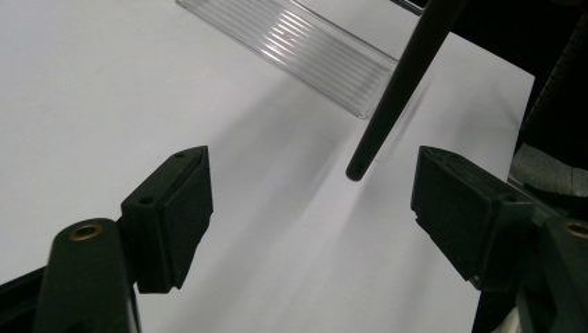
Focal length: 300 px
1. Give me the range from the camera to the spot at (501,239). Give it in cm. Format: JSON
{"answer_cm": 7}
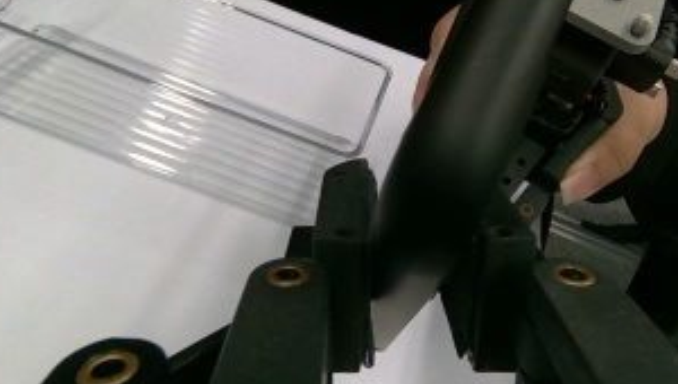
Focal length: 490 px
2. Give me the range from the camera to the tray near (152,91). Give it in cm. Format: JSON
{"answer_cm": 36}
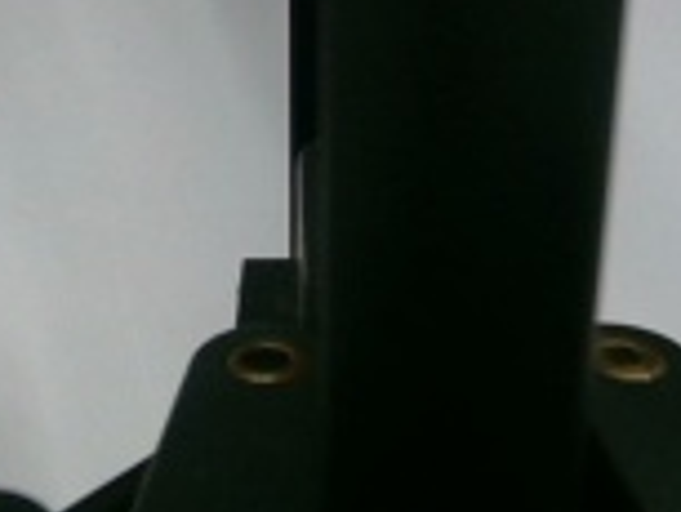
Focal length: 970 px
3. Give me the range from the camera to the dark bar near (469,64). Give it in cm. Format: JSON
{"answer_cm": 4}
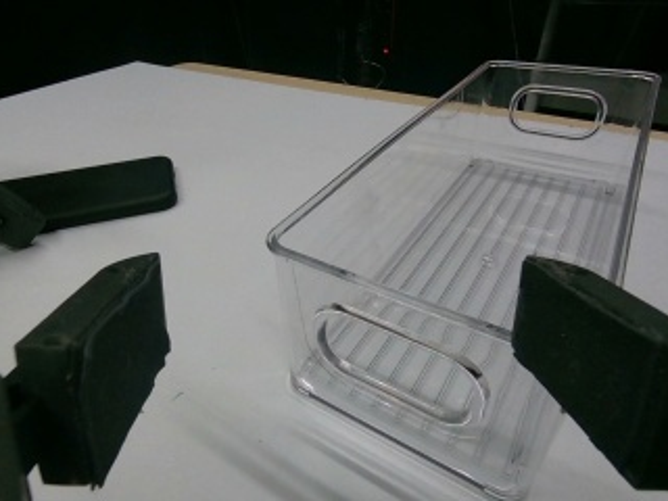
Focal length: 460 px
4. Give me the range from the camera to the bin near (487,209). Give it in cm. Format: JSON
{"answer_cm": 30}
